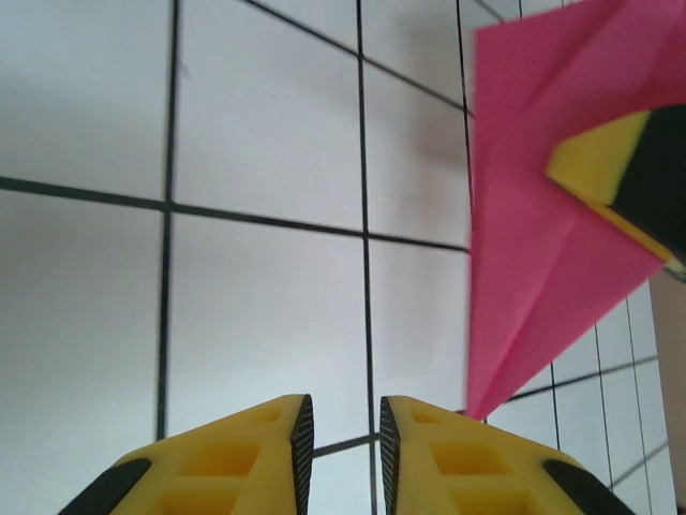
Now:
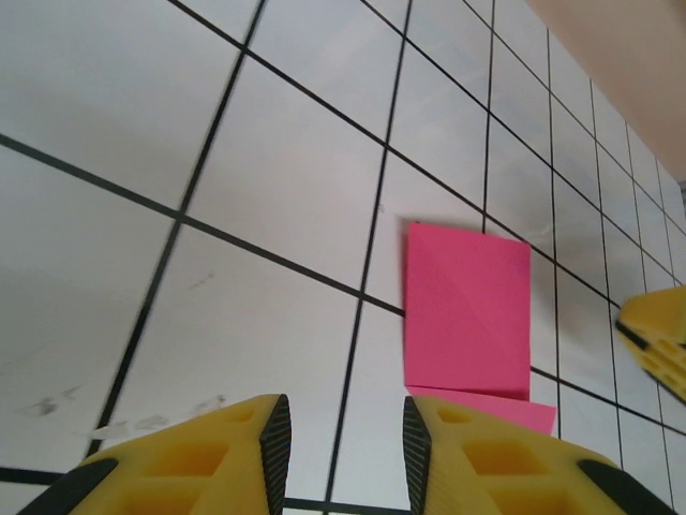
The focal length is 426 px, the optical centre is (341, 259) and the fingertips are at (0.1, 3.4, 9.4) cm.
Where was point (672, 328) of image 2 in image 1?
[596, 183]
